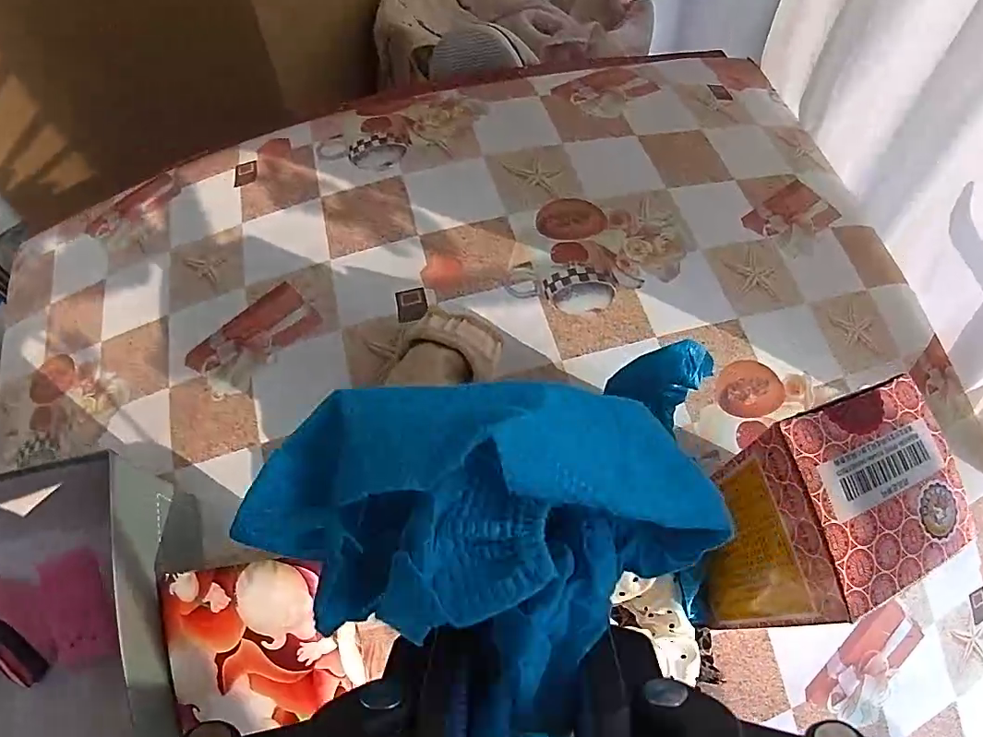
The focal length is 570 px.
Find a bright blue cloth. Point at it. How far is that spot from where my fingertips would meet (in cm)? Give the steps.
Where the fingertips would meet: pixel (517, 590), depth ≈ 13.1 cm
Bright blue cloth: pixel (478, 488), depth ≈ 7.9 cm
Ahead = object depth − fingertip depth = 7.9 − 13.1 = -5.2 cm
Right of the fingertips ≈ -0.5 cm
Down from the fingertips ≈ -2.8 cm
Distance = √(ahead² + right² + down²) = √((-5.2)² + (-0.5)² + (-2.8)²) = 5.9 cm
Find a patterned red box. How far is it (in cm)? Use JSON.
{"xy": [875, 497], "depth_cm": 17.3}
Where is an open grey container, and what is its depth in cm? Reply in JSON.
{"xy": [35, 552], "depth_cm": 28.2}
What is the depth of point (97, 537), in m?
0.292
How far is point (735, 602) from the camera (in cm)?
25.3
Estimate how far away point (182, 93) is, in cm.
46.7
